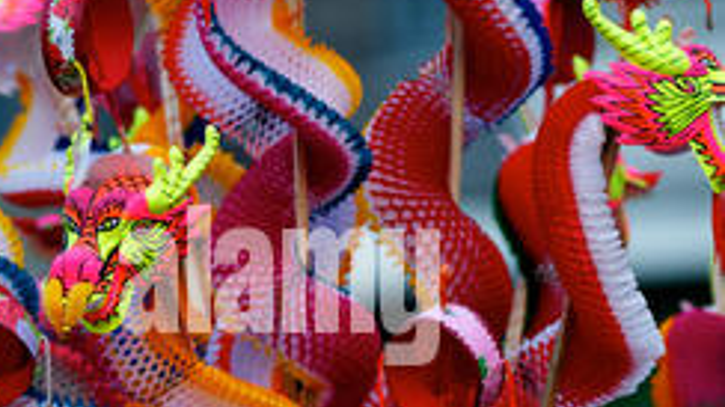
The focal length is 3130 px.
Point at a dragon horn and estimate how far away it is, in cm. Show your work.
Position in the image: (640, 40)
Edges: (583, 7), (687, 69)
Span in pixels = √((687 - 583)² + (69 - 7)²) = 121 px
Real span ≈ 4.7 cm
Distance from the camera = focal length × real span / span in pixels = 3130 × 4.7 / 121 = 121.6 cm
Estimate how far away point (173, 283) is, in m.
1.265
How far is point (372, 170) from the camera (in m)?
1.304
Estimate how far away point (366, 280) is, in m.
1.305
